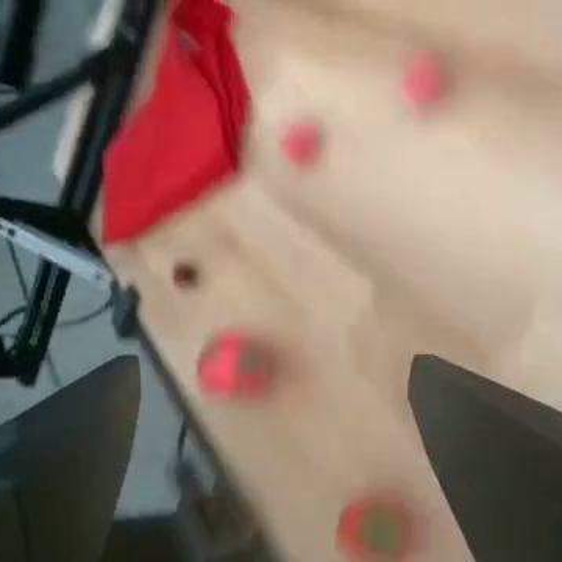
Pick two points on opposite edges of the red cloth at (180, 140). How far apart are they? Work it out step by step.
True size: about 21.3 cm
Opposite edges: (134, 236), (229, 39)
Size in the image = sqrt((229 - 134)^2 + (236 - 39)^2) = 219 px
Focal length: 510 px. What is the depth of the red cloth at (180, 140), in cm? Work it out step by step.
Depth = focal length * true size / size in the image = 510 * 21.3 / 219 = 49.6 cm
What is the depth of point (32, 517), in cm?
6.1
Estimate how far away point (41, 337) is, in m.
0.734
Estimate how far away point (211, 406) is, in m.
0.432
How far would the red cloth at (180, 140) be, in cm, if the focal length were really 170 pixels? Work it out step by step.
Depth = focal length * true size / size in the image = 170 * 21.3 / 219 = 16.5 cm
